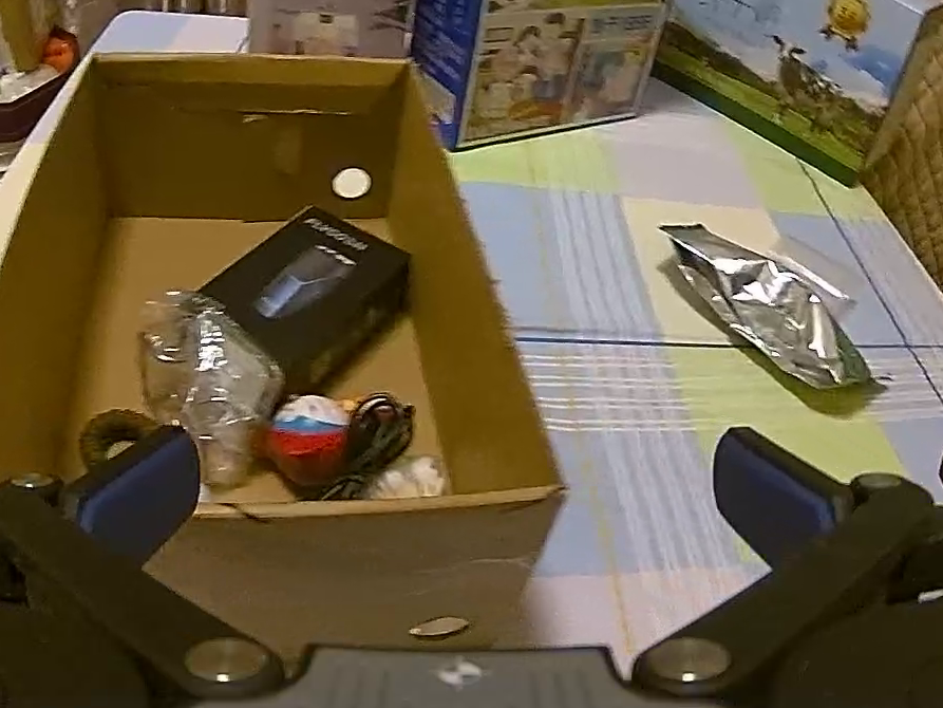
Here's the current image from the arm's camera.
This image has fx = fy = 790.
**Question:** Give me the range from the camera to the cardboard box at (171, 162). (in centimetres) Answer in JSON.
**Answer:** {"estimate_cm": 51.0}

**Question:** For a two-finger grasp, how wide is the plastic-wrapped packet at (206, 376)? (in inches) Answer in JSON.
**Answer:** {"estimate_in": 3.6}

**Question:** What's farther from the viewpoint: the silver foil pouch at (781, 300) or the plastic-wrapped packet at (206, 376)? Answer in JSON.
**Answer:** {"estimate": "silver foil pouch"}

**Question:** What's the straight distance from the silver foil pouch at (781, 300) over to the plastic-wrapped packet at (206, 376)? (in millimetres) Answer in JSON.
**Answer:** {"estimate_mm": 380}

